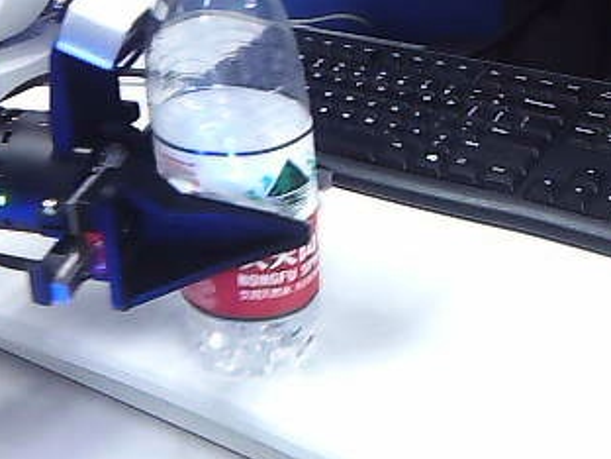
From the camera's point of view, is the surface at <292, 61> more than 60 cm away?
no
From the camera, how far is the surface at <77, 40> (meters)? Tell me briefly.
Seen from the camera, the surface at <77, 40> lies at a depth of 0.347 m.
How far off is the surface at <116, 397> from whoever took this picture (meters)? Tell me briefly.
The surface at <116, 397> lies at roughly 0.485 m from the camera.
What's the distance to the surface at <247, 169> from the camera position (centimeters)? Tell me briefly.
From the lens, the surface at <247, 169> is about 35.9 cm away.
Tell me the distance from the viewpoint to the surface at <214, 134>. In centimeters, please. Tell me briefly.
Relative to the camera, the surface at <214, 134> sits at a depth of 35.2 cm.
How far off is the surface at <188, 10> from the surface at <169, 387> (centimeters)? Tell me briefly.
distance from the surface at <169, 387> to the surface at <188, 10> is roughly 19.4 cm
